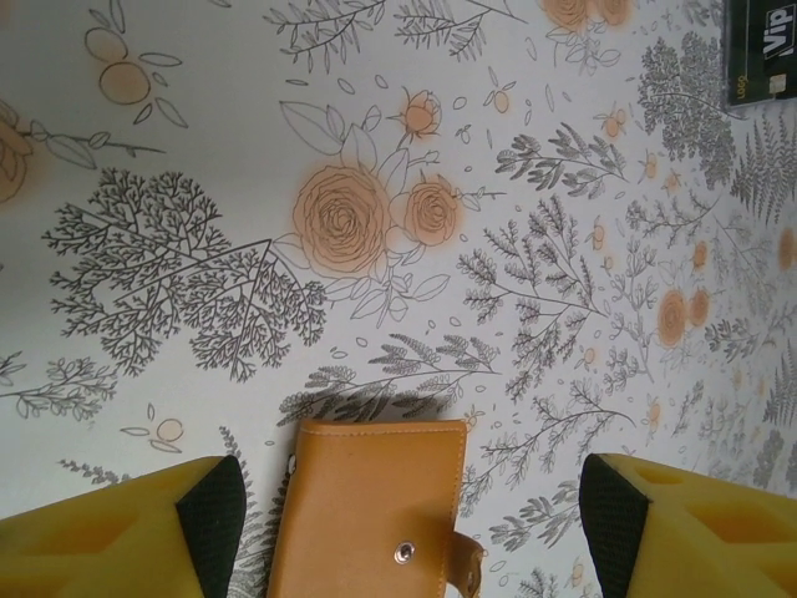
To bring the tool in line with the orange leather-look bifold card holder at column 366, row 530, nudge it left.
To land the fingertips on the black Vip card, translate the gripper 24.3cm to the right, 9.7cm up and 31.2cm forward.
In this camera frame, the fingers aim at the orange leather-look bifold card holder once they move down.
